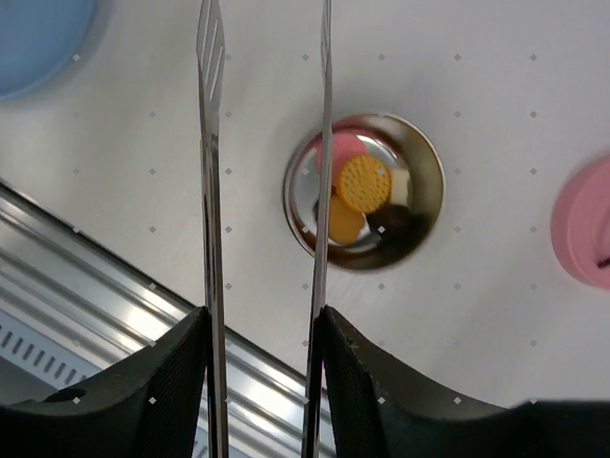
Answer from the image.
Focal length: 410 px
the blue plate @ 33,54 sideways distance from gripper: Left: 0.189 meters
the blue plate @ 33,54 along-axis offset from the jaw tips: 0.256 meters
